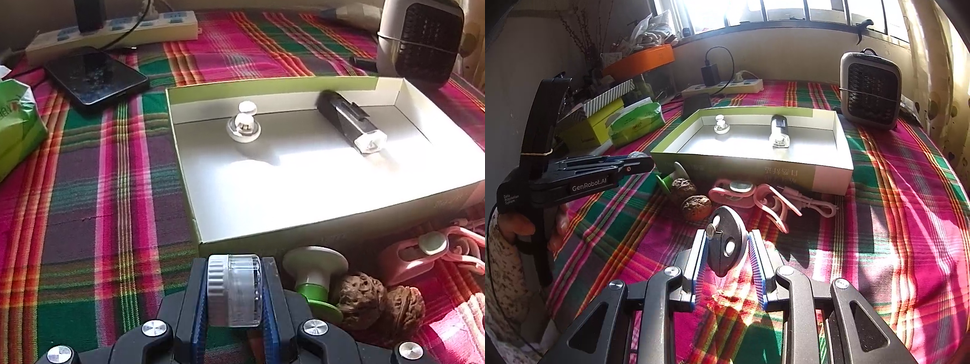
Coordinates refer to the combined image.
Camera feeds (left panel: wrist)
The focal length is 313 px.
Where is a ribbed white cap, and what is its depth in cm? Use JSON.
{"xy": [217, 291], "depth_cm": 10.2}
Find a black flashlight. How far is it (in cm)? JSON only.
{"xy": [353, 123], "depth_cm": 23.8}
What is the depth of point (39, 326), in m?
0.135
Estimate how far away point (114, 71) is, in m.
0.308
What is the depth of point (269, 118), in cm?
26.6
